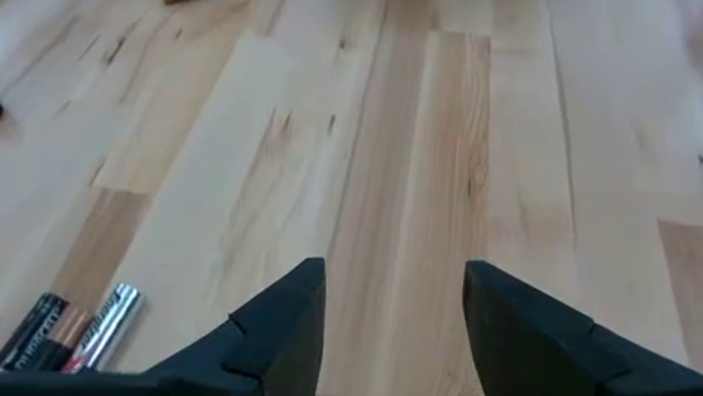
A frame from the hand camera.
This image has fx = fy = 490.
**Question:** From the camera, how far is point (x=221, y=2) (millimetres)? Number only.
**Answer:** 370

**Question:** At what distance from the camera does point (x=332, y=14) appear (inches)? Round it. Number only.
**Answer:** 14

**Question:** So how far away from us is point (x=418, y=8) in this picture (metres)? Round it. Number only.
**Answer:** 0.36

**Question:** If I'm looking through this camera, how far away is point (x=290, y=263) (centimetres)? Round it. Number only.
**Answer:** 23

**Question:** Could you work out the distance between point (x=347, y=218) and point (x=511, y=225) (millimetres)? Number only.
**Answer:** 84

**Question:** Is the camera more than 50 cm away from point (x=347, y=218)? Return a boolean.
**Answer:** false

